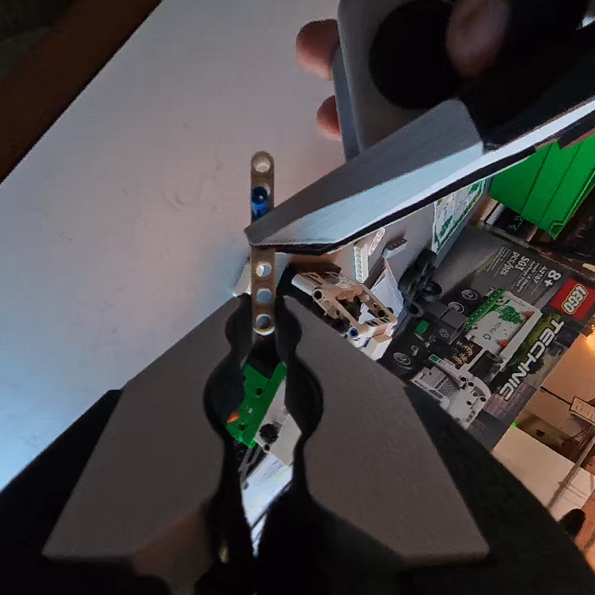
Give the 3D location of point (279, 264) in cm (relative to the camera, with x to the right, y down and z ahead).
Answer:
(-1.2, -1.8, 28.0)

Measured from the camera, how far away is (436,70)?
0.126m

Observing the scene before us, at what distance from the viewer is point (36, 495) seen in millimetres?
66

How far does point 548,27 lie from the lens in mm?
114

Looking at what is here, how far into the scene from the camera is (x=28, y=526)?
6.2 centimetres

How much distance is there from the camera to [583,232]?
61.61 inches

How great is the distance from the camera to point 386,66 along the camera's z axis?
12.6 centimetres

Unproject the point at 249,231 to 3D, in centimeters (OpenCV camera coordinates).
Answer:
(-1.5, -1.8, 13.5)

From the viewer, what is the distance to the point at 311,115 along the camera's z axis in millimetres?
232

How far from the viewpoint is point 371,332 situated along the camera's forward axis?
0.285m

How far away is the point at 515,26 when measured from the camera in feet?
0.372

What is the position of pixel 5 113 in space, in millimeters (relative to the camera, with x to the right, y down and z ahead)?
(-82, -50, 127)
